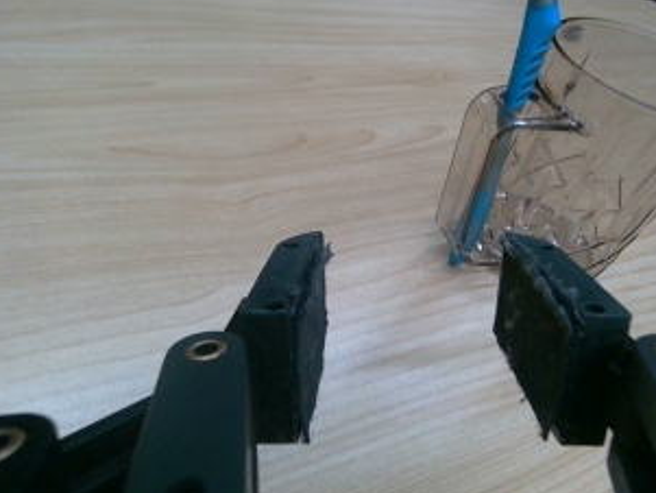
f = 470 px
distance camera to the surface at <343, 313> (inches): 7.8
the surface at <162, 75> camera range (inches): 11.3
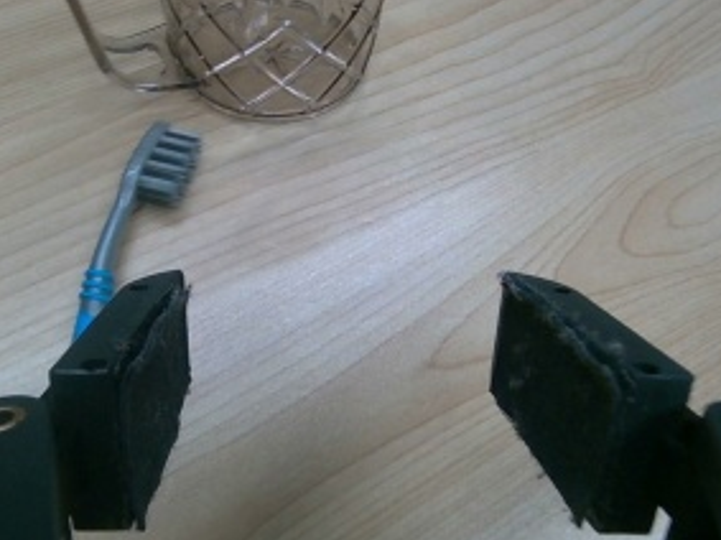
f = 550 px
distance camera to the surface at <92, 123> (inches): 6.9
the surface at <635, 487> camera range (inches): 2.8
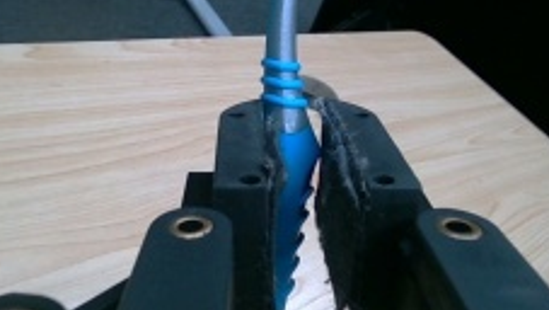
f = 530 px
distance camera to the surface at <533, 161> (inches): 20.1
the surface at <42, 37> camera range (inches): 54.2
